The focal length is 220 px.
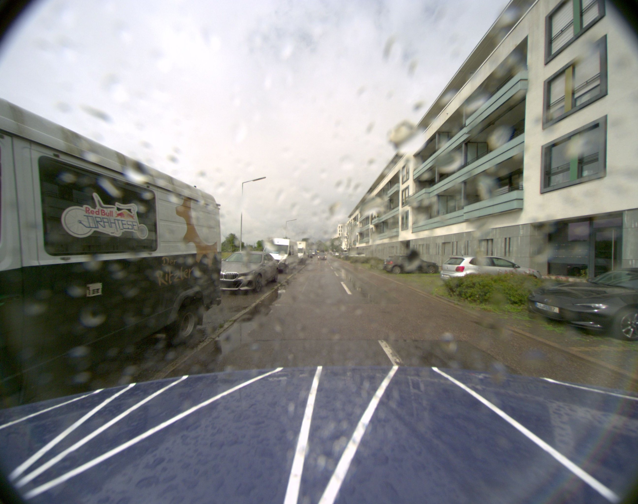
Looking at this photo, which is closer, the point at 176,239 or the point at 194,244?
the point at 176,239

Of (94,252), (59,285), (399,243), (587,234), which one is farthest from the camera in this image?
(399,243)

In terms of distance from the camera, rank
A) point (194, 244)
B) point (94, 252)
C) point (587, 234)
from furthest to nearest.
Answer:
point (587, 234), point (194, 244), point (94, 252)

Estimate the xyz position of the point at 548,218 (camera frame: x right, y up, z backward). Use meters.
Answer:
(12.22, 1.93, -11.99)

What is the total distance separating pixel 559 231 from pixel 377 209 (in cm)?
3930

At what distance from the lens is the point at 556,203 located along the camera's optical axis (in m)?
11.6

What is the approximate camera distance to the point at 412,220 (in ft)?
99.5

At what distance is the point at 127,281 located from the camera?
98.7 inches

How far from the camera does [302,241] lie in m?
28.5

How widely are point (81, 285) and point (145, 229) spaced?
101 centimetres

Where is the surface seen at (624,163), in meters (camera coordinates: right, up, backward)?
(12.21, 3.64, -8.98)

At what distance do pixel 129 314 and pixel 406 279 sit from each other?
13.4 meters

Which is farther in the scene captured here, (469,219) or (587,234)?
(469,219)

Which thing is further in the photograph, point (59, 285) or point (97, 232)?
point (97, 232)

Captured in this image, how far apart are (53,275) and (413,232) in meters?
31.6

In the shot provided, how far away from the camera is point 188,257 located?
12.1ft

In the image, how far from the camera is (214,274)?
4.59 m

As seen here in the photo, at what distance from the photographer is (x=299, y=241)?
2852 cm

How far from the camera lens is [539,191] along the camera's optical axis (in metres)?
12.5

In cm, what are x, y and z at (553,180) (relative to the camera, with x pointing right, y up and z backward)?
(1243, 394, -1195)

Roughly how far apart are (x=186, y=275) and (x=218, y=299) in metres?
1.33

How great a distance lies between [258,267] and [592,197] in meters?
15.0

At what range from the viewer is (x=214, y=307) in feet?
15.8
